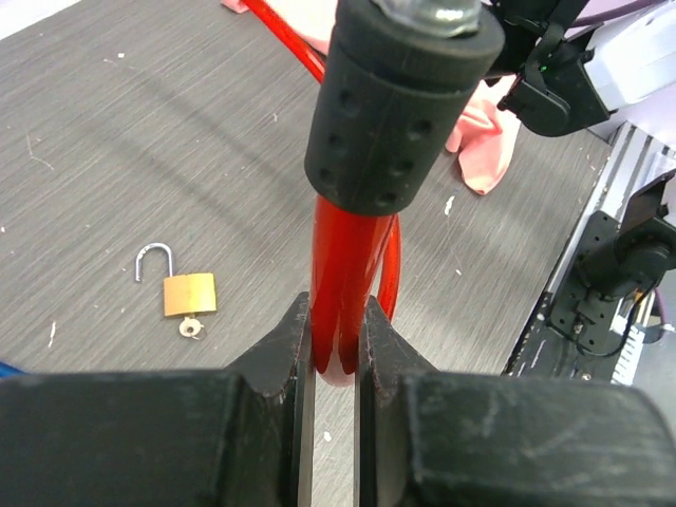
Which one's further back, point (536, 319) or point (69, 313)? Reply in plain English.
Between point (536, 319) and point (69, 313), the one lying at greater depth is point (536, 319).
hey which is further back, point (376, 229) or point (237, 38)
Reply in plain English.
Of point (376, 229) and point (237, 38), the camera is farther from point (237, 38).
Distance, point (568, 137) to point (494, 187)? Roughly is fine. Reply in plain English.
The real-world distance between point (568, 137) and point (494, 187) is approximately 18 cm.
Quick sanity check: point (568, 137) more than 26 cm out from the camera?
yes
